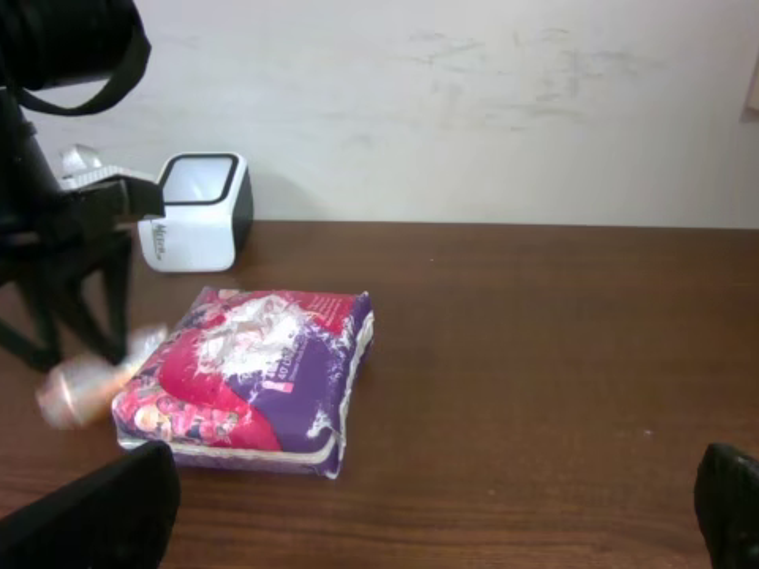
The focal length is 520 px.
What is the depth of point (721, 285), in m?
0.498
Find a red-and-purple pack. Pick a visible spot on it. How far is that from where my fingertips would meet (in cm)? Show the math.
Where the fingertips would meet: pixel (429, 470), depth ≈ 9.5 cm
Red-and-purple pack: pixel (236, 394), depth ≈ 27.4 cm
Forward = object depth - fingertip depth = 27.4 - 9.5 = 17.9 cm
Right of the fingertips ≈ -10.4 cm
Down from the fingertips ≈ 2.5 cm
Straight-line distance = √(forward² + right² + down²) = √(17.9² + (-10.4)² + 2.5²) = 20.9 cm
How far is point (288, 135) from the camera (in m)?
0.577
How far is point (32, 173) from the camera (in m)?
0.257
